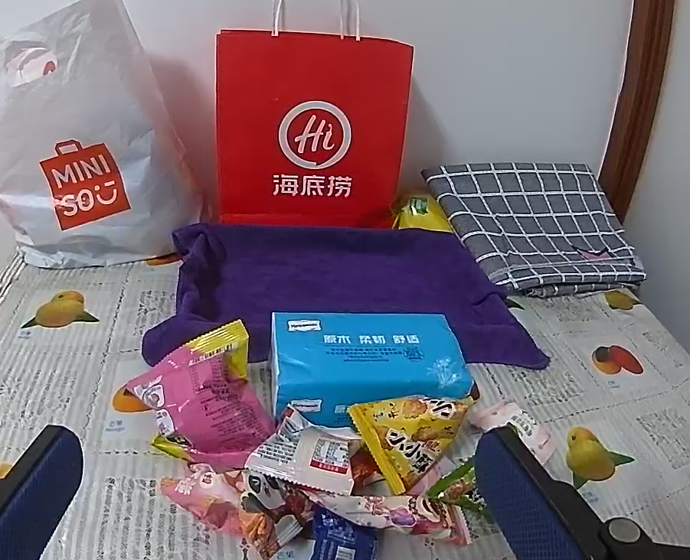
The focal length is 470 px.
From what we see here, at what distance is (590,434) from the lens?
38.6cm

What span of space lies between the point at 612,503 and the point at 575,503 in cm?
33.2

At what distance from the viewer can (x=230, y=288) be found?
20.08 inches

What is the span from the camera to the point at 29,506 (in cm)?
6.8

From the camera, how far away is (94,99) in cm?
39.9

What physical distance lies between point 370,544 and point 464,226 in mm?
444

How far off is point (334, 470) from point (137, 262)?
1.267 ft

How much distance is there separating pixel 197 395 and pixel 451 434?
6.87 inches

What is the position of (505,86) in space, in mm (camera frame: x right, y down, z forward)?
(256, -298, 662)

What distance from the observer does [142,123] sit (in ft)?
1.456

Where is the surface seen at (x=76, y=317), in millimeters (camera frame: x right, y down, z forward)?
(-279, 38, 433)

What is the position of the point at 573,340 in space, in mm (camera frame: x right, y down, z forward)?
(272, 69, 509)

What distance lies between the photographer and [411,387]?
0.348 metres

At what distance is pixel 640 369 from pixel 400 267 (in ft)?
1.083

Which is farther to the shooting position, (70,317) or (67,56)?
(70,317)

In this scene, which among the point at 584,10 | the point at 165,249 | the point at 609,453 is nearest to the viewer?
the point at 609,453

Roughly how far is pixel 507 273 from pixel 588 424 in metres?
0.221

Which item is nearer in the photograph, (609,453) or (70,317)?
(609,453)

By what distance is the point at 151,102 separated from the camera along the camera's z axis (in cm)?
45.9

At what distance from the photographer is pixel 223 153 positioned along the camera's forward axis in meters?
0.521

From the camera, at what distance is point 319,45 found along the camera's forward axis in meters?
0.475

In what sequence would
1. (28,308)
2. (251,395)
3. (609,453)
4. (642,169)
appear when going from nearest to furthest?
(251,395)
(609,453)
(28,308)
(642,169)

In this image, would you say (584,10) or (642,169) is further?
(642,169)
